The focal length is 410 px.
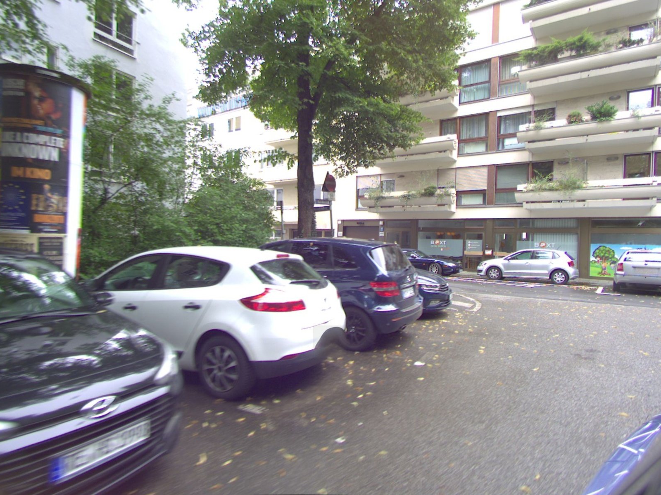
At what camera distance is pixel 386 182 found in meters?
26.1

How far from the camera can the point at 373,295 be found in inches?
225

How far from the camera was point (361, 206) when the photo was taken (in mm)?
26718

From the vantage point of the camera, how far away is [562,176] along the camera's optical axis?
750 inches

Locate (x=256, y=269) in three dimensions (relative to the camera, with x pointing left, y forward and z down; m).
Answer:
(0.75, 4.11, 0.21)

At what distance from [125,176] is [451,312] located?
9439mm

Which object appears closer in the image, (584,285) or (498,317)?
(498,317)

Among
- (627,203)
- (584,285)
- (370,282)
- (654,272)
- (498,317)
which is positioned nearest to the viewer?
(370,282)

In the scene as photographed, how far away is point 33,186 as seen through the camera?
6.37 m

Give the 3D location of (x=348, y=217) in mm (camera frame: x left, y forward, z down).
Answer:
(-1140, 27117, -1939)

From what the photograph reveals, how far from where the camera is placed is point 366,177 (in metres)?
26.5

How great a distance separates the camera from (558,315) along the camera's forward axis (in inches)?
346

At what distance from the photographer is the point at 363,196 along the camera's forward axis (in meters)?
26.6

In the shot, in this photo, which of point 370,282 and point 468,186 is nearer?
point 370,282

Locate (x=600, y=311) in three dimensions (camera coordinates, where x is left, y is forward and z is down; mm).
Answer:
(-5883, 9416, 1342)

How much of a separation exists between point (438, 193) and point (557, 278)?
6916 mm

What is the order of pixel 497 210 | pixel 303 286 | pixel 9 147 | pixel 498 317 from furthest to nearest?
pixel 497 210, pixel 498 317, pixel 9 147, pixel 303 286

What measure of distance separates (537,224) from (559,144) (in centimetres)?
377

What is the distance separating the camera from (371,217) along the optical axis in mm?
26147

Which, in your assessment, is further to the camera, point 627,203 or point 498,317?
point 627,203

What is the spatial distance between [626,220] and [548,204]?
7074mm

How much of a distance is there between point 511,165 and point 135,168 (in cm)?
1900

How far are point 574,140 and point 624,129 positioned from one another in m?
2.29
